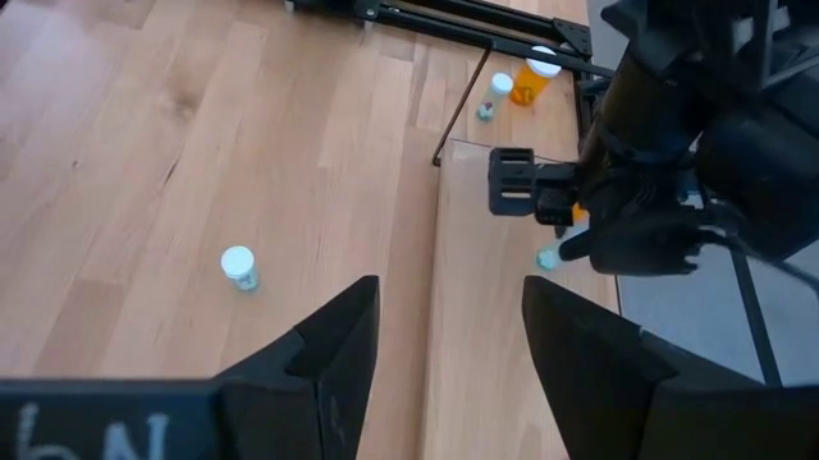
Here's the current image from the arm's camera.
Looking through the camera, which side of the white cap located at (237, 257) does the small bottle located at (499, 88) not sit on, left or right? left
Would a coin placed midway between the white cap located at (237, 257) and the small bottle located at (499, 88) be on the left of the small bottle located at (499, 88) in the photo? yes
